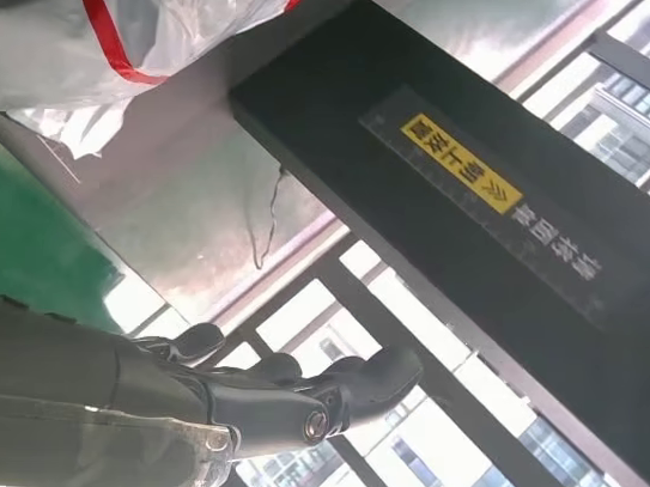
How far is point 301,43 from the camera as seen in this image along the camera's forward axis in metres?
0.373

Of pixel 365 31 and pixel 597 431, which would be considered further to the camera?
pixel 365 31

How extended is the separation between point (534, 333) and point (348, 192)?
0.433 ft

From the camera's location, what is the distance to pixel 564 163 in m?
0.328

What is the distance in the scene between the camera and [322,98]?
0.354 metres

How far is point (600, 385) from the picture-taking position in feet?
0.898

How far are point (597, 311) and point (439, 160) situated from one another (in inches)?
4.85

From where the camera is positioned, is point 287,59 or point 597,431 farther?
point 287,59

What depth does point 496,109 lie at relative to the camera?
1.132ft

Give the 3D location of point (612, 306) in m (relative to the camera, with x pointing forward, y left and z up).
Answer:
(0.290, -0.153, -0.034)

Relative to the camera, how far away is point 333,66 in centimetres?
36.4

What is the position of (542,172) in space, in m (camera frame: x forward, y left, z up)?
(0.325, -0.132, 0.043)

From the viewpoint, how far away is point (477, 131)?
1.111 ft

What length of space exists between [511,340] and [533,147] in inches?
4.92

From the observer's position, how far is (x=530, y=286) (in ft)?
0.972

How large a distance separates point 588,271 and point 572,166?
0.068 m

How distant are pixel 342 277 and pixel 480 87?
2091 mm

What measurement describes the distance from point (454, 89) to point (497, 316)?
15.6 centimetres

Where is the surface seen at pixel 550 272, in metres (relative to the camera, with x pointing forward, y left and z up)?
(0.299, -0.125, -0.016)

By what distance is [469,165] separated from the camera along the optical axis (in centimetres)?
32.9
